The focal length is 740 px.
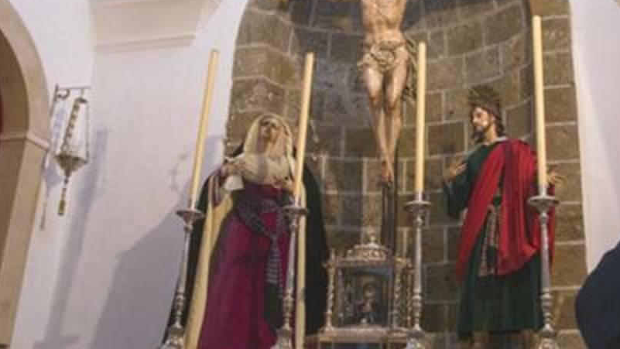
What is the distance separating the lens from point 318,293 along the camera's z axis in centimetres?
394

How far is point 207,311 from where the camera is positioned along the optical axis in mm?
3607

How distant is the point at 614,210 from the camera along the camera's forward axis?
3.77 metres

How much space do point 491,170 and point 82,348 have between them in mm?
2617

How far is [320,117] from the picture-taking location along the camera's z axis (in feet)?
16.0

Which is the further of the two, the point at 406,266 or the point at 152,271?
the point at 152,271

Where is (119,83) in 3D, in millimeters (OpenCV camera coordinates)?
(-1261, -601, 4958)

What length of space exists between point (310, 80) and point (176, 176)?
162 centimetres

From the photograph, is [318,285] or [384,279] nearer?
[384,279]

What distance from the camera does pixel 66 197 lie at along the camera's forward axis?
471cm

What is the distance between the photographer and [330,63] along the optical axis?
16.5 ft

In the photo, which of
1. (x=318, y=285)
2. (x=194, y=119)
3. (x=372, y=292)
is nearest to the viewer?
(x=372, y=292)

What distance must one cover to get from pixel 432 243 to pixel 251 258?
1.26 metres

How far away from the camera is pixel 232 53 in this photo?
4.82 metres

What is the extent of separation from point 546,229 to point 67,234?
3157 millimetres

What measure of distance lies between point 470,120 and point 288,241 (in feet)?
3.95

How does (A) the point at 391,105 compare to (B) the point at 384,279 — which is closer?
(B) the point at 384,279

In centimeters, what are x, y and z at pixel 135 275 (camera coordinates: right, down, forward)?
(-104, 60, 451)

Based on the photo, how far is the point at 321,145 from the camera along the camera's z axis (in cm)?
483

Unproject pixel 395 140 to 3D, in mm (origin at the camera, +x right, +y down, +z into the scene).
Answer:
(462, -183, 3962)

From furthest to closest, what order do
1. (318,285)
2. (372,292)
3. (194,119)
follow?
(194,119) → (318,285) → (372,292)

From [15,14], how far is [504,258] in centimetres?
307

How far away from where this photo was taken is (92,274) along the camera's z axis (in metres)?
4.61
